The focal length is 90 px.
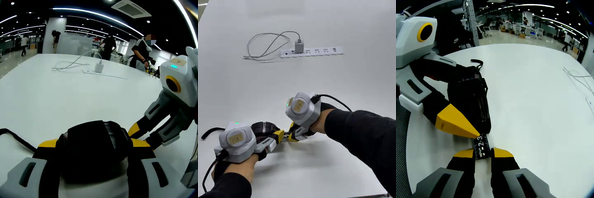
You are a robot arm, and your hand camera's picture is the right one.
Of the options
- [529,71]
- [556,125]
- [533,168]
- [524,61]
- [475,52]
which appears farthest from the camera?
[475,52]

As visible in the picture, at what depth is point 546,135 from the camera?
0.129 metres

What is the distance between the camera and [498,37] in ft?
9.295

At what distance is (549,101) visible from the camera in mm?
175

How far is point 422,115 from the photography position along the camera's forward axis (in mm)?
150

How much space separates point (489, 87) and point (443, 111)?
13.3 cm

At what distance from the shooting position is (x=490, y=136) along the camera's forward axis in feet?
0.423

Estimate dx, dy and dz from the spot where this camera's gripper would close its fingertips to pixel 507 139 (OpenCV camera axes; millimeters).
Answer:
(34, -8, 7)

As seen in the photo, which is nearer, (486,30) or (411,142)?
(411,142)

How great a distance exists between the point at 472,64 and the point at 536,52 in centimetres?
32.1

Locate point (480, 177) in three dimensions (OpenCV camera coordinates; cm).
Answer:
(-1.7, 11.4, 8.8)

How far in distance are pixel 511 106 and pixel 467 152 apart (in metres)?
0.114

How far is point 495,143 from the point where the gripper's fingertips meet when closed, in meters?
0.016

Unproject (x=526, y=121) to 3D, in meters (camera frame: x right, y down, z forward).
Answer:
(0.057, 0.040, 0.146)

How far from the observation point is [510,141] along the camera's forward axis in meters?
0.124

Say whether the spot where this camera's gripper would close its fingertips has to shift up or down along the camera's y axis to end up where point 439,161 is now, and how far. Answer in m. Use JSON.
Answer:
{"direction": "down", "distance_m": 0.033}

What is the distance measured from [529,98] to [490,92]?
85mm

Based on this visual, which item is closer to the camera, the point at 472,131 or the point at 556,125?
the point at 472,131

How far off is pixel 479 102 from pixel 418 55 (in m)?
0.130

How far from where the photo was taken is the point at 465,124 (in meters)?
0.081

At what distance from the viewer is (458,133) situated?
0.267 ft

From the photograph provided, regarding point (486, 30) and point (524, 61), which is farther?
point (486, 30)

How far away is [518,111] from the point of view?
158 millimetres

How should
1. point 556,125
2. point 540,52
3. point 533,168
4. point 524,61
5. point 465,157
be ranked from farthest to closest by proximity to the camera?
point 540,52, point 524,61, point 556,125, point 533,168, point 465,157

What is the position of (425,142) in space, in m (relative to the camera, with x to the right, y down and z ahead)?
(-0.131, 0.083, 0.111)

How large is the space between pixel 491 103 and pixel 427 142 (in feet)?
0.482

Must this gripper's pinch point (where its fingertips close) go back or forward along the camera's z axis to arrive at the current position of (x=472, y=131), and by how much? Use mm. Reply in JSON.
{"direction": "back", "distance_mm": 36}
